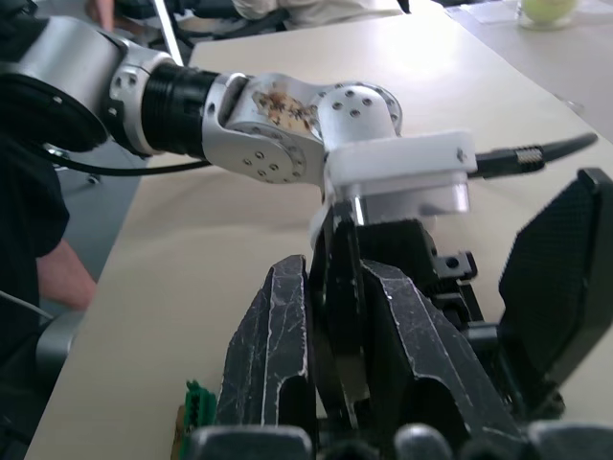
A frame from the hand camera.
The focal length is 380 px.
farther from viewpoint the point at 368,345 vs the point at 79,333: The point at 79,333
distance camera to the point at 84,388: 19.4 cm
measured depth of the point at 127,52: 23.8 cm
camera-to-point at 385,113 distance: 20.8 cm
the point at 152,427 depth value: 17.4 cm
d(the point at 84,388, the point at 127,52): 20.1 cm
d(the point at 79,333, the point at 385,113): 21.7 cm
